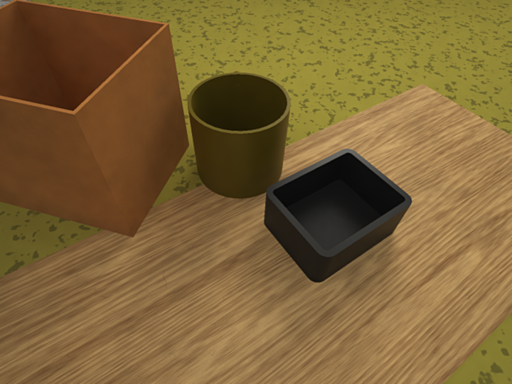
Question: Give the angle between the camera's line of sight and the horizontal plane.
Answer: 50°

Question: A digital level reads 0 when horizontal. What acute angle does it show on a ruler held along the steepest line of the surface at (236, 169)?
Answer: 90°

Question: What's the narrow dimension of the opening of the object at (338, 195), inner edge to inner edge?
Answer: 6.7 centimetres

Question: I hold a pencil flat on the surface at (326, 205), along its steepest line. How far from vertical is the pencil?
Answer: 90°

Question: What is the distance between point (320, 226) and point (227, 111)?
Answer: 15.1 centimetres

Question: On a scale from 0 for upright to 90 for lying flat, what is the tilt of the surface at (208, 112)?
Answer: 0°

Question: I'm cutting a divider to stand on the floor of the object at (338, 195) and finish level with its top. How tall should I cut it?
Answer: 3.7 centimetres

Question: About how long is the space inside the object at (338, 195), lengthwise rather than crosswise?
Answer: 8.9 centimetres

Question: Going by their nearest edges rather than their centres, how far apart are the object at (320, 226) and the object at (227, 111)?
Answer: 2.4 centimetres

